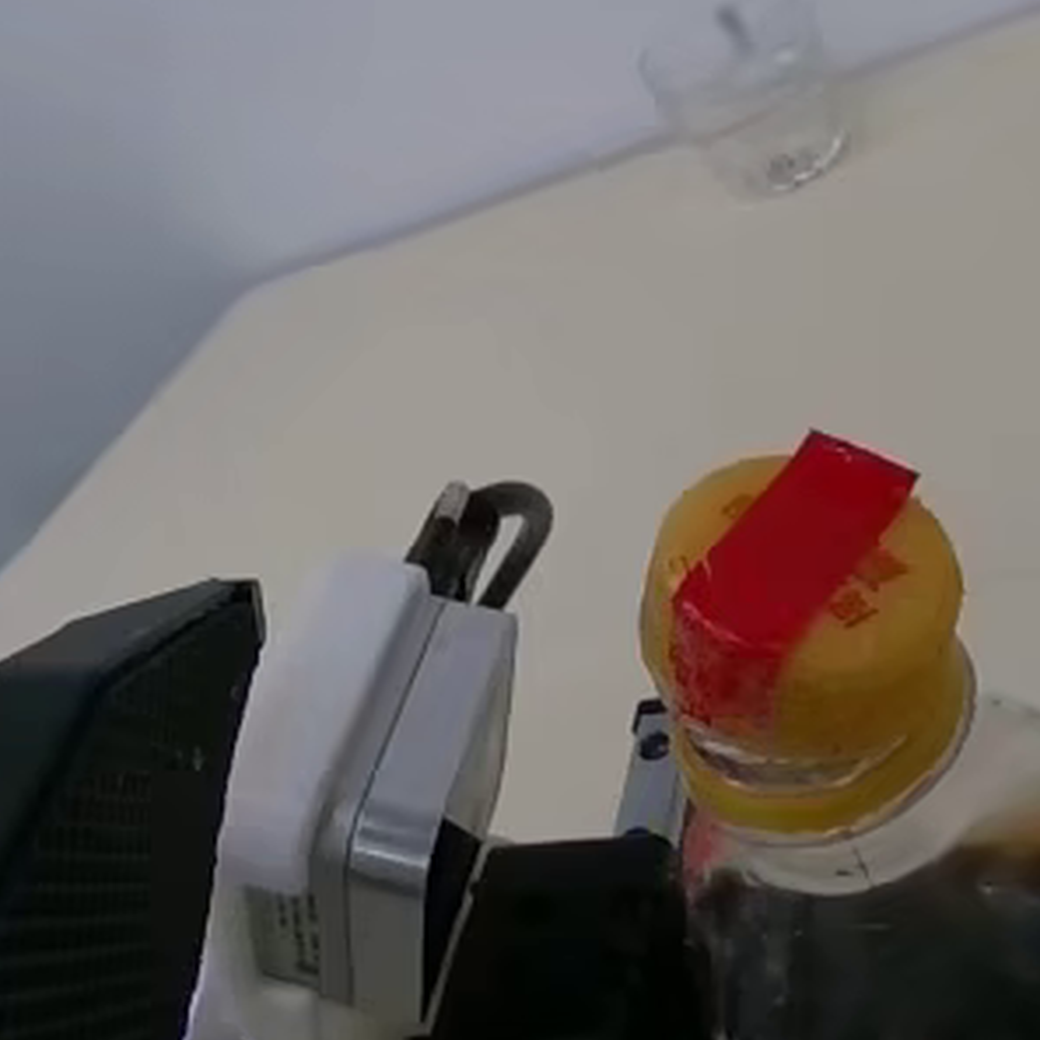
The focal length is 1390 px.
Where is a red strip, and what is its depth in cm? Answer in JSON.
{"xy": [775, 569], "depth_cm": 11.5}
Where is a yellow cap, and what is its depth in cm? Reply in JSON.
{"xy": [873, 681], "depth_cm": 11.2}
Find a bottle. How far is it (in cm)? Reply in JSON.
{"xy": [961, 919], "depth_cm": 13.1}
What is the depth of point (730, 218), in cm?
61.5
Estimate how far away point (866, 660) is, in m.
0.111
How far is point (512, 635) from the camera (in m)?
0.161
